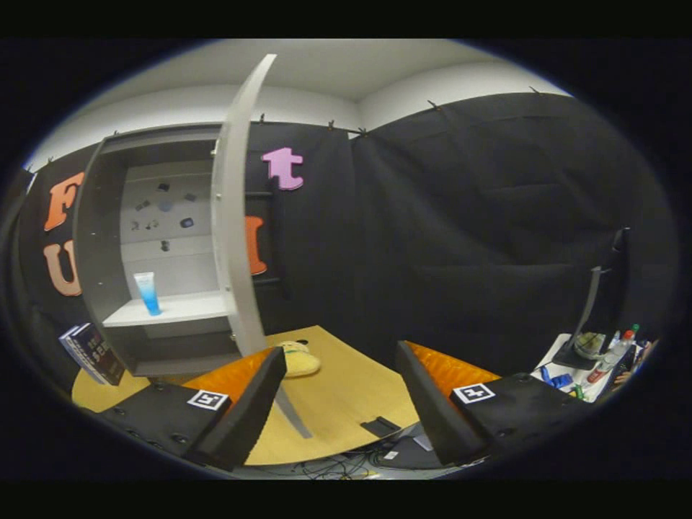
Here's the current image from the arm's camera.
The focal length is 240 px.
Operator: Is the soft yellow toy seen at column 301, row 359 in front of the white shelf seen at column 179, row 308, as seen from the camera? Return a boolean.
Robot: false
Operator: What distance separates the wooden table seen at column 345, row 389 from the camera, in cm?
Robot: 56.0 cm
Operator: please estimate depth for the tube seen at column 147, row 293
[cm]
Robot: 41.1 cm
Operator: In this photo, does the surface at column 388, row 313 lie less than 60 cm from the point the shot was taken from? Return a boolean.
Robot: false
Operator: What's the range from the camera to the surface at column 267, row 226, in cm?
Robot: 104.4 cm
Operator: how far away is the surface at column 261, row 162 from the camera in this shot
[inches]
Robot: 39.4 in
